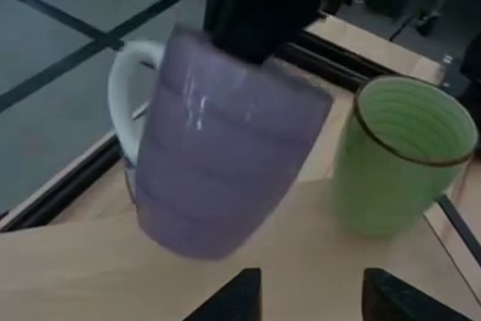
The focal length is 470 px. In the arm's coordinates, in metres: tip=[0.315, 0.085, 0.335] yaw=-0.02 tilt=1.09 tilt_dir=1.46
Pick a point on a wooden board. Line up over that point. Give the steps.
Wooden board: pixel (35, 302)
Going straight down, the gripper lands: below the picture
Error right in the picture ~ -0.133 m
Error up in the picture ~ 0.094 m
Picture right, in the arm's axes = (cos(yaw), sin(yaw)) = (cos(-0.02), sin(-0.02)) = (1.000, -0.020)
Picture up, in the arm's axes = (-sin(yaw), cos(yaw)) = (0.020, 1.000)
Move = error right * picture right + error up * picture up = -0.133 * (1.000, -0.020) + 0.094 * (0.020, 1.000) = (-0.131, 0.097) m
Target = tip + move = (0.315, 0.085) + (-0.131, 0.097) = (0.184, 0.182) m
Length of the move = sqrt((-0.131)**2 + 0.097**2) = 0.163 m
Lined up before moving (within 0.02 m)? 0.163 >= 0.02, so no
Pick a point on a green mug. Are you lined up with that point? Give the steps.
Green mug: pixel (384, 187)
Going straight down, the gripper lands: below the picture
Error right in the picture ~ 0.082 m
Error up in the picture ~ 0.162 m
Picture right, in the arm's axes = (cos(yaw), sin(yaw)) = (cos(-0.02), sin(-0.02)) = (1.000, -0.020)
Picture up, in the arm's axes = (-sin(yaw), cos(yaw)) = (0.020, 1.000)
Move = error right * picture right + error up * picture up = 0.082 * (1.000, -0.020) + 0.162 * (0.020, 1.000) = (0.085, 0.160) m
Target = tip + move = (0.315, 0.085) + (0.085, 0.160) = (0.400, 0.245) m
Length of the move = sqrt(0.085**2 + 0.160**2) = 0.181 m
Lined up (within 0.02 m)? 0.181 >= 0.02, so no
